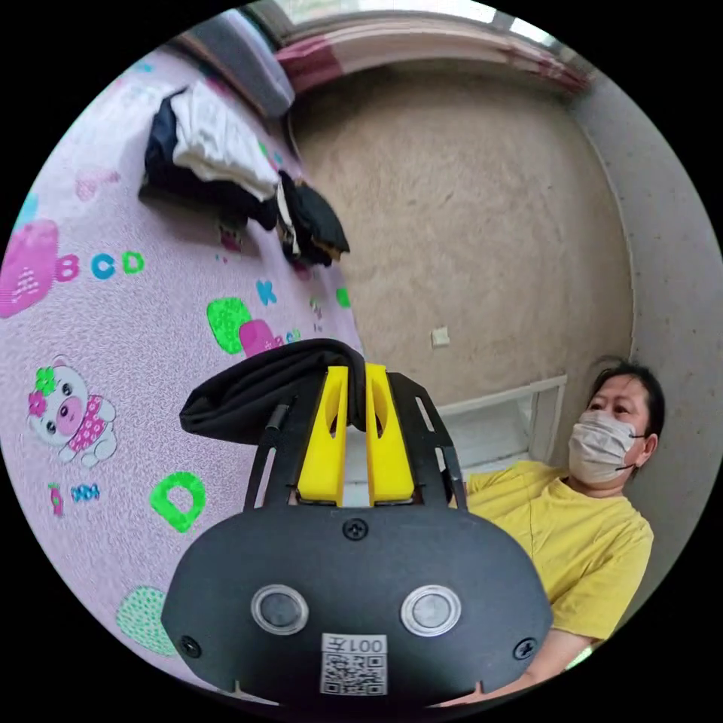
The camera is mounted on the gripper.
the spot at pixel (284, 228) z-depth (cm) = 59.7
